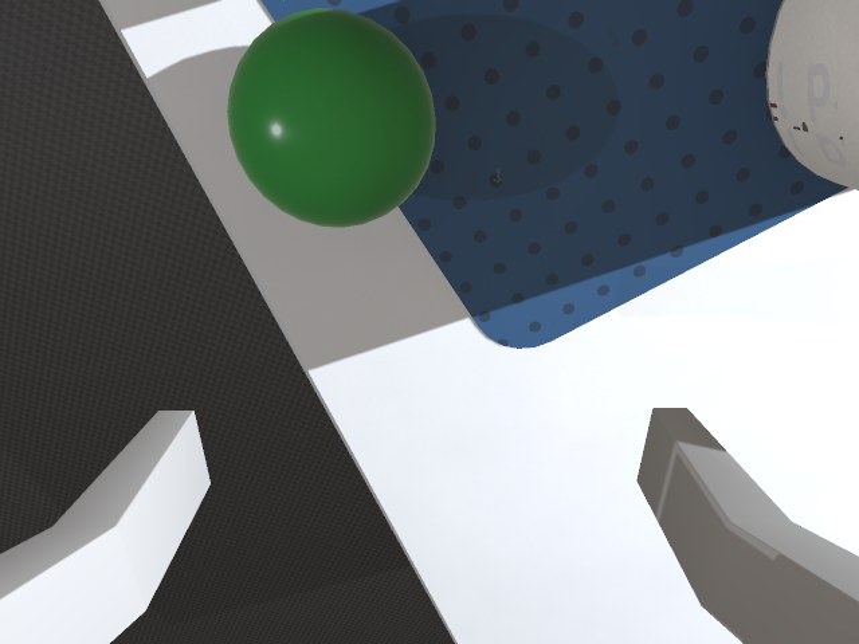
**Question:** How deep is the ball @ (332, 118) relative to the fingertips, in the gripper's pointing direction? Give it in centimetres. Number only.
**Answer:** 2.5

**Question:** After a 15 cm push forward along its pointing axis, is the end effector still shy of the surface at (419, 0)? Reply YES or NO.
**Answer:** NO

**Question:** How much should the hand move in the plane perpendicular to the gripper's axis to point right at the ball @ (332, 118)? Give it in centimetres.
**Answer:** left 1.5 / up 4.7

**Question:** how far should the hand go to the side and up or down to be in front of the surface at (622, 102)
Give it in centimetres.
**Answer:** right 4.6 / up 4.7

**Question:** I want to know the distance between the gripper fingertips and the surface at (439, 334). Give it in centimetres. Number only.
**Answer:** 6.8

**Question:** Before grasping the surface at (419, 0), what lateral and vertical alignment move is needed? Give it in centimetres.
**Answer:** left 0.1 / up 6.7

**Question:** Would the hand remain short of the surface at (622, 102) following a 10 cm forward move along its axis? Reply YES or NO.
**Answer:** NO

